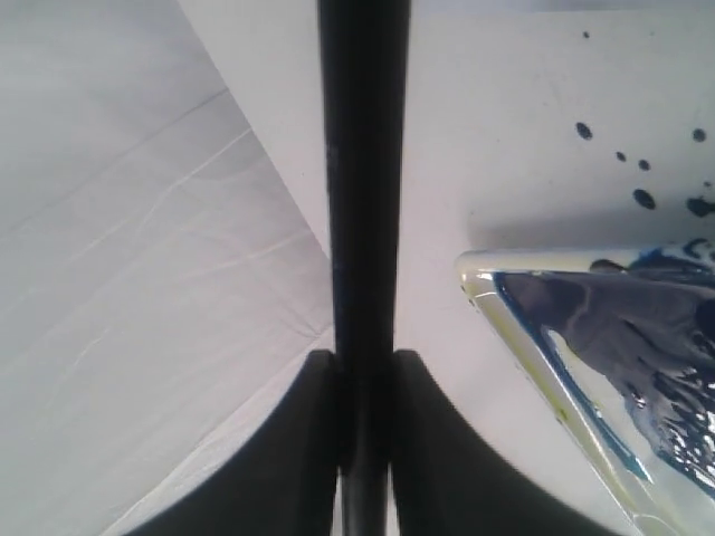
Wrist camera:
1. From this vantage point, how far off is pixel (499, 274)?
0.235 m
2. how far between pixel (545, 329) and pixel (419, 432)
0.170 m
3. So how far away from us is pixel (419, 432) in this picture?
0.083 m
4. Is pixel (545, 329) nearer to the camera than pixel (706, 451), or the other way round?
pixel (706, 451)
5. So how far away from us is pixel (532, 66) in this picture?
0.142 m
6. depth from camera for pixel (680, 37)
0.104 m
